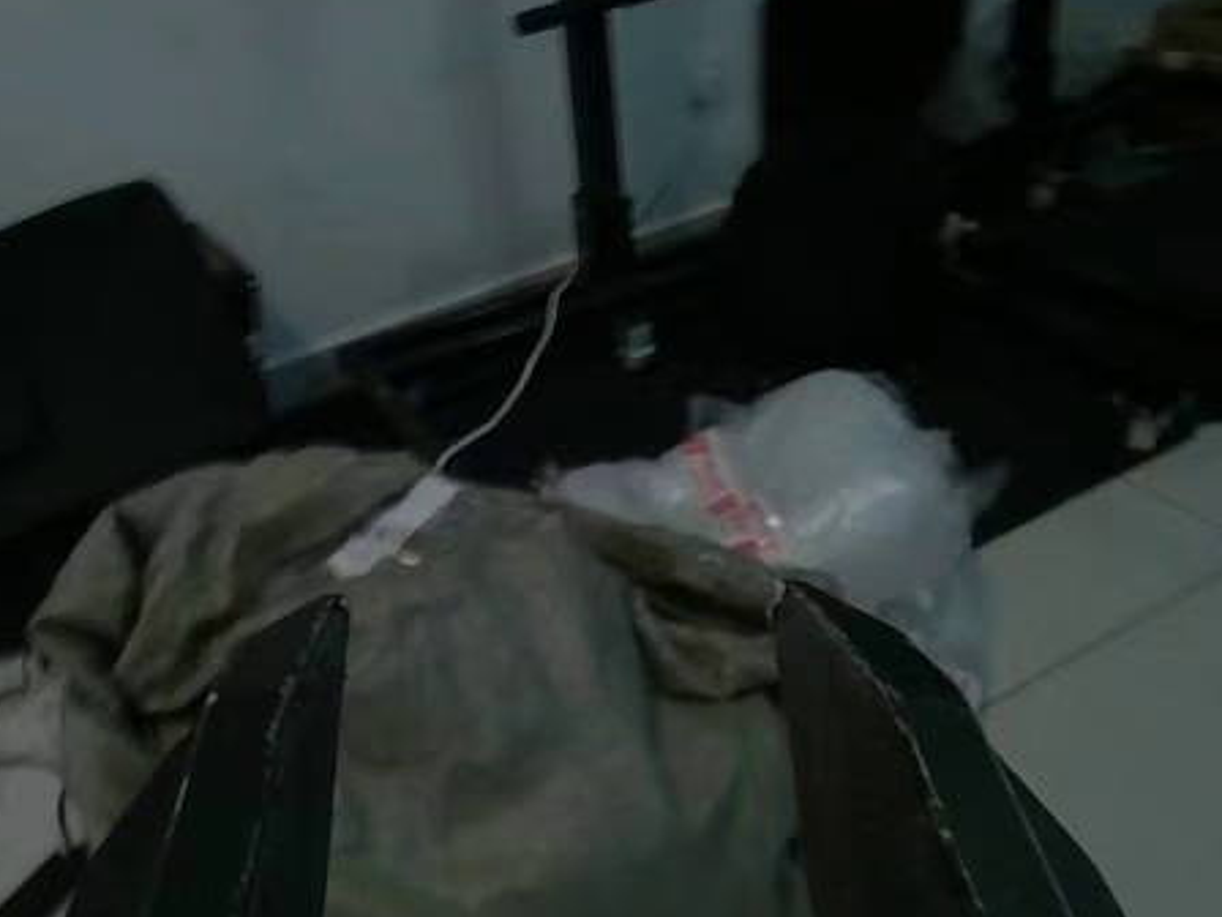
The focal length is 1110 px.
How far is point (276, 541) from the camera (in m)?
0.763
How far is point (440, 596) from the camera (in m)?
0.723
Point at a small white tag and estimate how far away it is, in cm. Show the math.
Pixel: (388, 530)
Edge pixels: (336, 577), (448, 481)
Size in the image = √((448 - 336)² + (577 - 481)²) = 148 px
Real size ≈ 10.3 cm
Depth = focal length · real size / size in the image = 1110 · 10.3 / 148 = 77.2 cm
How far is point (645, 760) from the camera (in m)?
0.707
